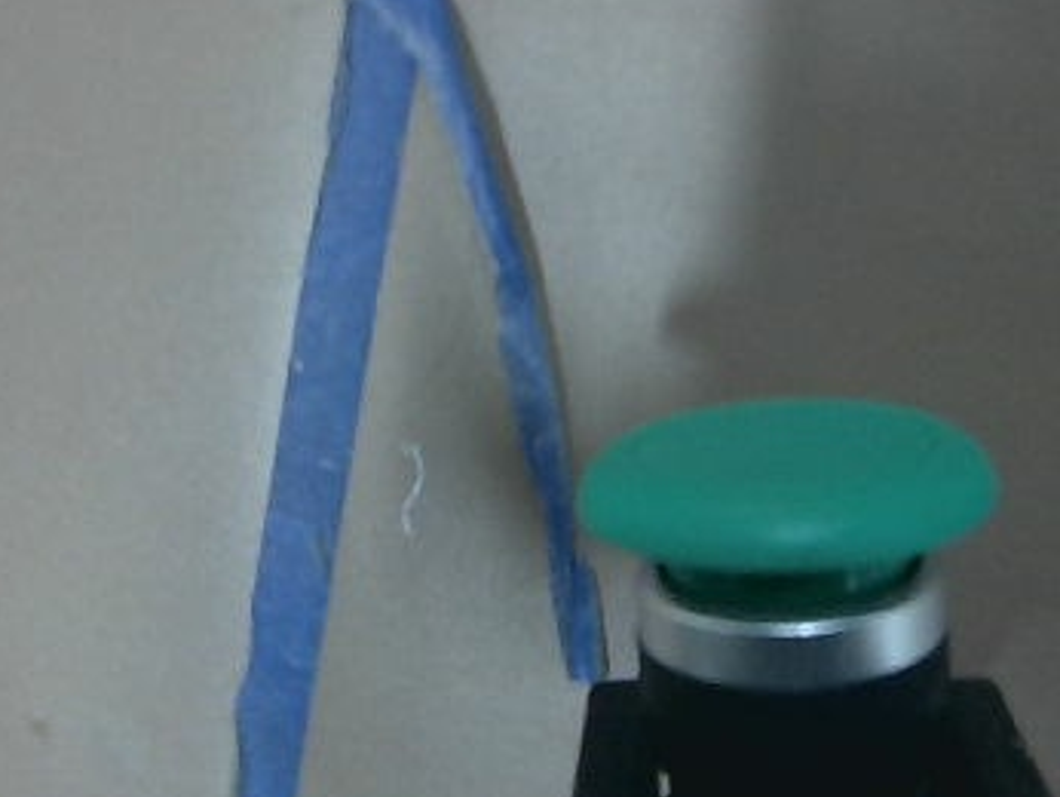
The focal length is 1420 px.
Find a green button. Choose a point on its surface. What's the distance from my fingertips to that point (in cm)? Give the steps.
Where the fingertips would meet: at (789, 770), depth ≈ 16.0 cm
Green button: at (804, 485), depth ≈ 14.6 cm
Forward = object depth - fingertip depth = 14.6 - 16.0 = -1.4 cm
Right of the fingertips ≈ 0.0 cm
Down from the fingertips ≈ -3.4 cm
Straight-line distance = √(forward² + right² + down²) = √((-1.4)² + 0.0² + (-3.4)²) = 3.7 cm
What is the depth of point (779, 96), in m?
0.174
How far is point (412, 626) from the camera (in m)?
0.186
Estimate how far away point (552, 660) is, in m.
0.186
